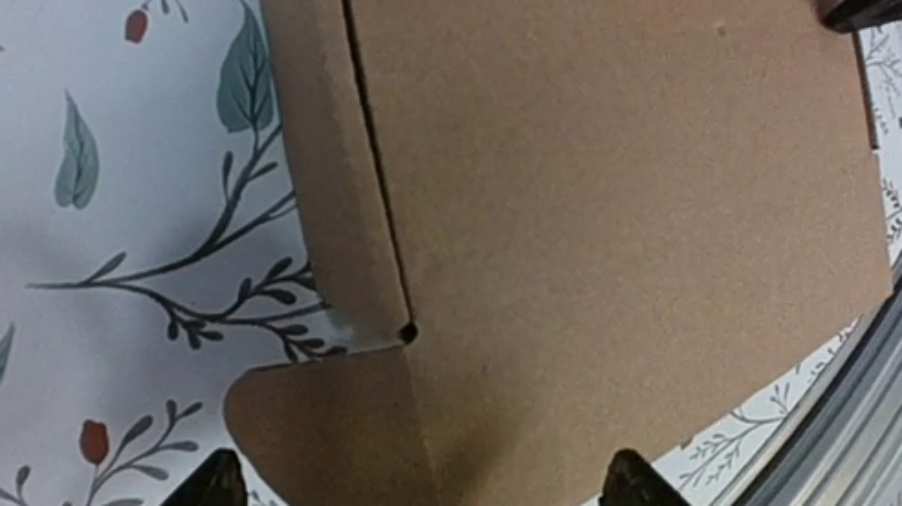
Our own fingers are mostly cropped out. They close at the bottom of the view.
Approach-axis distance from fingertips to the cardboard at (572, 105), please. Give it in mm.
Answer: 52 millimeters from the fingertips.
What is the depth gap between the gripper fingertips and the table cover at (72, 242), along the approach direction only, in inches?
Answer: About 1.8 inches along the axis.
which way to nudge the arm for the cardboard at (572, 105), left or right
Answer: The cardboard at (572, 105)? right.
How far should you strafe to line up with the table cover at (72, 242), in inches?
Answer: 3.2 inches left to line up with the table cover at (72, 242).
